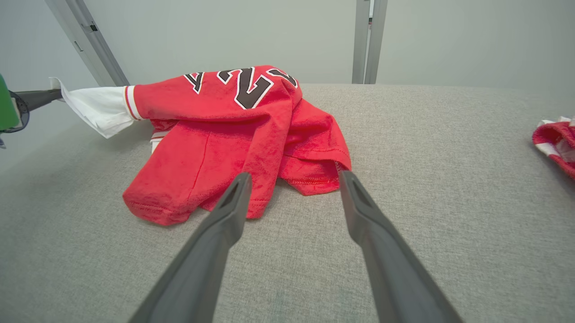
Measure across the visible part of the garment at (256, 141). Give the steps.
Real size ~ 21.3 cm
Opposite edges: (153, 152), (341, 133)
Size in the image = sqrt((341 - 153)**2 + (152 - 133)**2) = 189 px
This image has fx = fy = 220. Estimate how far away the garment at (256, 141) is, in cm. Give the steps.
Depth = focal length * real size / size in the image = 220 * 21.3 / 189 = 24.8 cm
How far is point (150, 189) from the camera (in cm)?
21.4
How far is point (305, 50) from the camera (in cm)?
68.8
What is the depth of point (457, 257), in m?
0.17
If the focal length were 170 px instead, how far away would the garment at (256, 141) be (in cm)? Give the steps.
Depth = focal length * real size / size in the image = 170 * 21.3 / 189 = 19.2 cm
